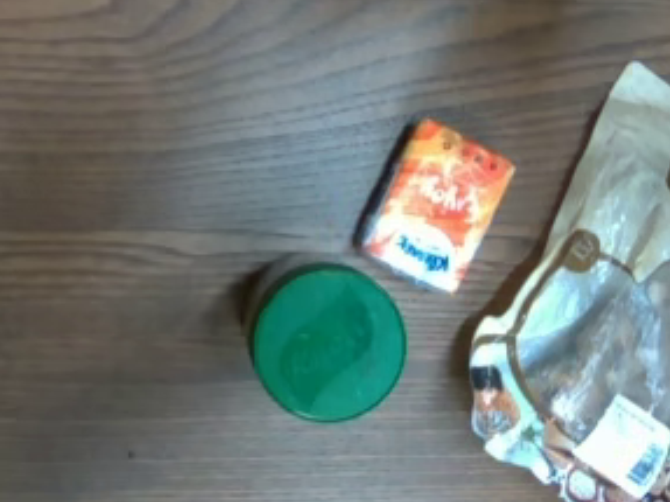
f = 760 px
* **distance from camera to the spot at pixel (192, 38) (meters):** 0.38
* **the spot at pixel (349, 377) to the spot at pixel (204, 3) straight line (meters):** 0.20
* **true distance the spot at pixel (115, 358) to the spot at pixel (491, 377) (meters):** 0.19
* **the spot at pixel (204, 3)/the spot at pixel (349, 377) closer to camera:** spot at pixel (349, 377)
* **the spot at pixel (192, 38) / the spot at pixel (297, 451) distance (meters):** 0.22
